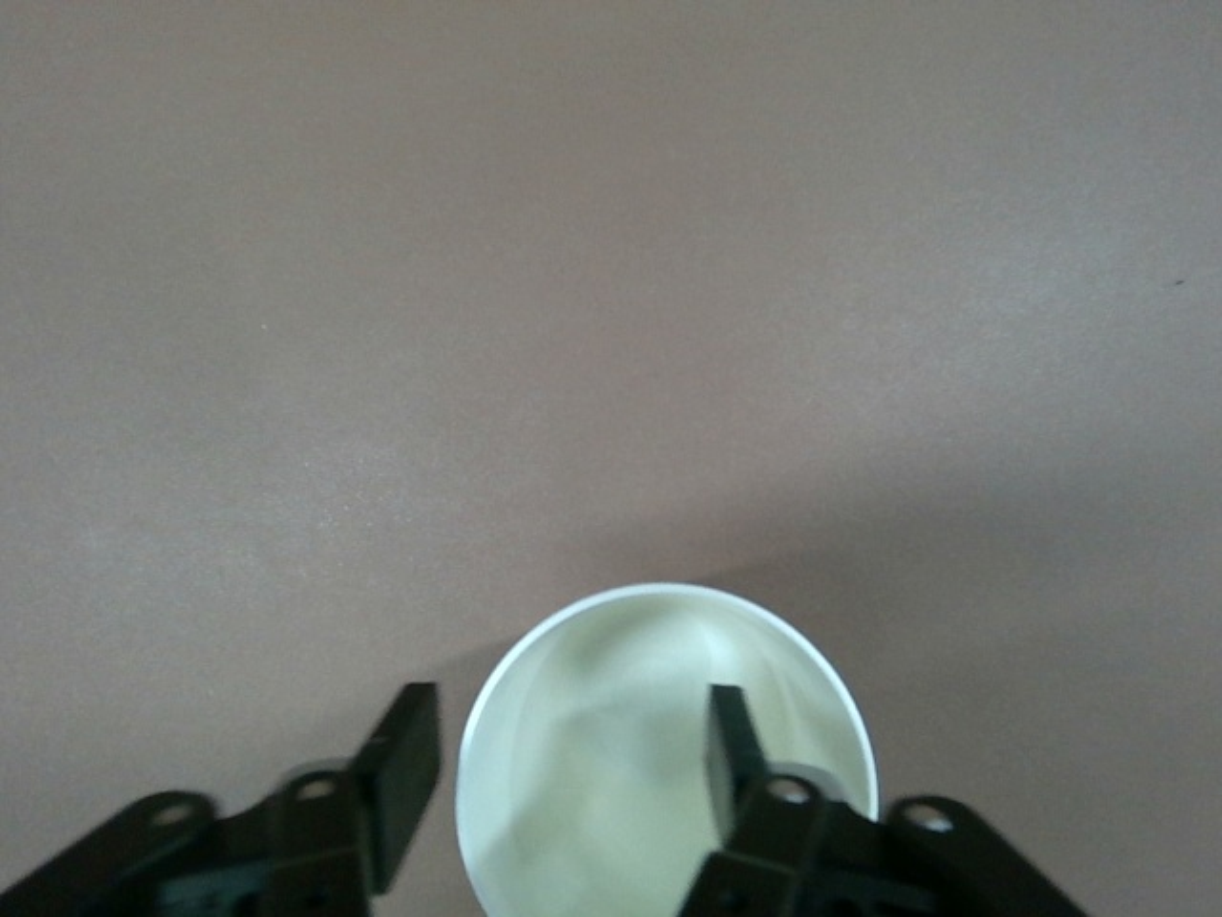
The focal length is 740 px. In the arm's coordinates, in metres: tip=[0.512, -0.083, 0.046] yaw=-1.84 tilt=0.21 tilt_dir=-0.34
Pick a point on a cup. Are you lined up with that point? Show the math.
Cup: at (583, 807)
Where the gripper would land: (577, 714)
Gap right in the image: about 0.002 m
Gap up in the image: about -0.021 m
Image right, in the arm's axes = (cos(yaw), sin(yaw)) = (cos(-1.84), sin(-1.84)) = (-0.266, -0.964)
Image up, in the arm's axes = (-sin(yaw), cos(yaw)) = (0.964, -0.266)
Move = gap right * image right + gap up * image up = 0.002 * (-0.266, -0.964) + (-0.021) * (0.964, -0.266) = (-0.021, 0.004) m
Target = tip + move = (0.512, -0.083) + (-0.021, 0.004) = (0.491, -0.079) m
Distance to move = sqrt((-0.021)^2 + 0.004^2) = 0.021 m
Lined up (within 0.02 m)? 0.021 >= 0.02, so no
